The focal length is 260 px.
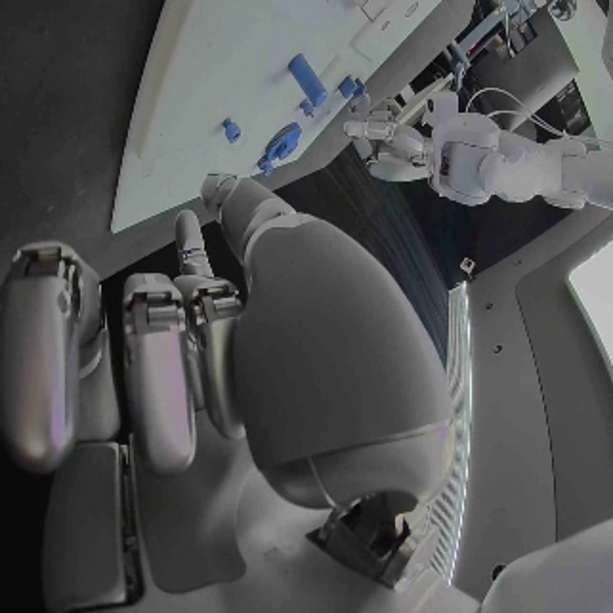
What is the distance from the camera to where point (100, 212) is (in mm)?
166

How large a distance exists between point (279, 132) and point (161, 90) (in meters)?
0.231

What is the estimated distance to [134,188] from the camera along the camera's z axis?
17.3cm

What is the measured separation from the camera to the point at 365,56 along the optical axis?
26.4 cm

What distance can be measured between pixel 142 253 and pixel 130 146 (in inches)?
8.06

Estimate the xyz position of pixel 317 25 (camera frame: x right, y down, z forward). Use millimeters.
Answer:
(18, -184, 161)

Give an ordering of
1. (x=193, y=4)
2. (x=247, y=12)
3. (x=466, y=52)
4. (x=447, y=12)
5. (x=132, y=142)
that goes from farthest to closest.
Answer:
1. (x=466, y=52)
2. (x=447, y=12)
3. (x=132, y=142)
4. (x=247, y=12)
5. (x=193, y=4)

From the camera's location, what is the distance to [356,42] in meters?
0.221

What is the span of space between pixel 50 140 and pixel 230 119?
0.135 metres

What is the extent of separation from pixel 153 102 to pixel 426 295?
8.904 feet

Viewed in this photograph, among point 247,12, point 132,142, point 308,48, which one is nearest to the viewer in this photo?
point 247,12

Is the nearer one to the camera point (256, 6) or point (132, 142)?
point (256, 6)

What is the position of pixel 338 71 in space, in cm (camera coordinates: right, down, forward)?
(4.9, -22.4, 25.8)

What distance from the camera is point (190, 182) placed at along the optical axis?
0.242 meters

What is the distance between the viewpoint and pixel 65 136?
87 mm

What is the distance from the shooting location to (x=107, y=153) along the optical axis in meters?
0.125

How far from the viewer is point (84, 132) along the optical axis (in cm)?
9.6

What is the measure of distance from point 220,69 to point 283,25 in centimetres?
5.7

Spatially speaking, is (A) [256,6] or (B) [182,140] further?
(B) [182,140]

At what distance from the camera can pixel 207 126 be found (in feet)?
0.536

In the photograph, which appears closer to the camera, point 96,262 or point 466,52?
point 96,262

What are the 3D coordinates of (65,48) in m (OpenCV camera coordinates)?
(-0.101, -0.085, 0.052)

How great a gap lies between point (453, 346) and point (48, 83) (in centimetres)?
328.1
